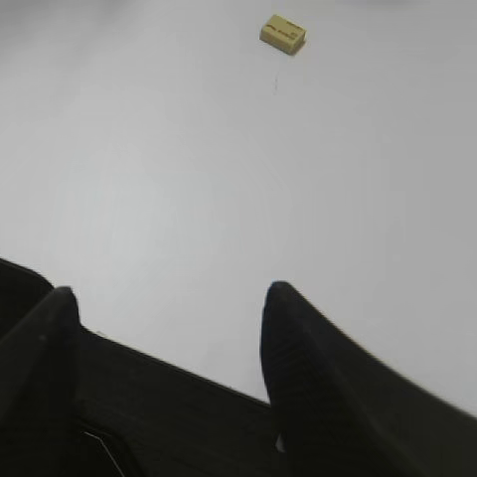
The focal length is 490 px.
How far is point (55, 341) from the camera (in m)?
0.097
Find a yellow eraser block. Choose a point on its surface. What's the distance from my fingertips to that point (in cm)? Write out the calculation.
Where the fingertips would meet: at (173, 322), depth ≈ 12.1 cm
Yellow eraser block: at (282, 33), depth ≈ 39.7 cm
Ahead = object depth − fingertip depth = 39.7 − 12.1 = 27.6 cm
Right of the fingertips ≈ 8.6 cm
Down from the fingertips ≈ -17.7 cm
Total distance = √(ahead² + right² + down²) = √(27.6² + 8.6² + (-17.7)²) = 33.9 cm
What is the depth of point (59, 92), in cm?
39.2
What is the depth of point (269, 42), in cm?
40.5
